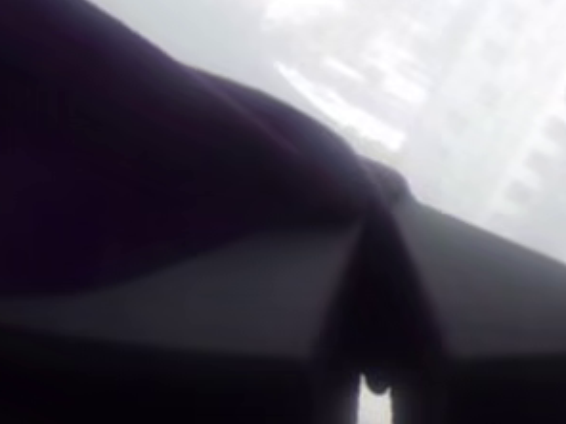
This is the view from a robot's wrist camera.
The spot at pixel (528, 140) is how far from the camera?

0.831 metres.

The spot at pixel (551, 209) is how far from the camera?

0.854 metres.

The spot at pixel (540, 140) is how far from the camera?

0.825 metres.

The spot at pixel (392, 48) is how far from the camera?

0.850 metres.

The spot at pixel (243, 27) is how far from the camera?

0.919 metres.

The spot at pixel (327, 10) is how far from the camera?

0.862 metres.

